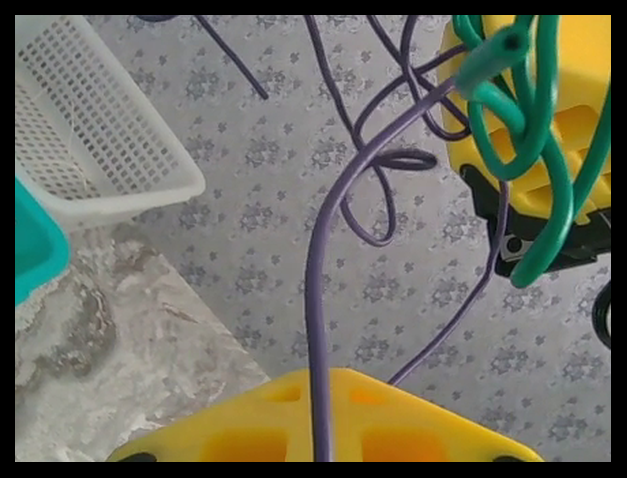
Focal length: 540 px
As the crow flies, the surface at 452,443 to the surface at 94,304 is 51.0 cm.
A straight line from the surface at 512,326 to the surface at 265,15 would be 48.9 cm long.
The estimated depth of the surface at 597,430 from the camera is 68.6 cm.
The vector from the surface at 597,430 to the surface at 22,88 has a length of 83.1 cm.
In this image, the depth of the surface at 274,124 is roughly 66.5 cm.
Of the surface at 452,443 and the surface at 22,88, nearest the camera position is the surface at 452,443.
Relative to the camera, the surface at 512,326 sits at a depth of 67.2 cm.
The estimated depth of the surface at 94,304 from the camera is 52.3 cm.
